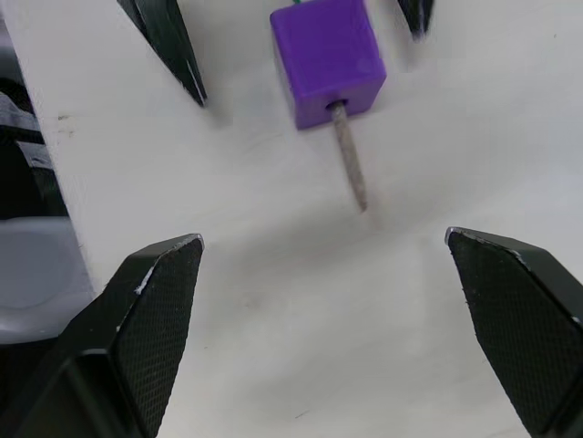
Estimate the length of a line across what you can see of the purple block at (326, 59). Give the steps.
Actual size ≈ 2.8 cm
Edges: (283, 71), (378, 45)
Size in the image = √((378 − 283)² + (71 − 45)²) = 98 px
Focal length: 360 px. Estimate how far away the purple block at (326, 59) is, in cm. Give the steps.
Depth = focal length × actual size ÷ size in the image = 360 × 2.8 ÷ 98 = 10.3 cm
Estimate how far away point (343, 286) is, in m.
0.119
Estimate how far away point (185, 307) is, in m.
0.088
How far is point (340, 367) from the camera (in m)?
0.116
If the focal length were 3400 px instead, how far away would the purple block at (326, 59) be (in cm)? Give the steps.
Depth = focal length × actual size ÷ size in the image = 3400 × 2.8 ÷ 98 = 97.1 cm
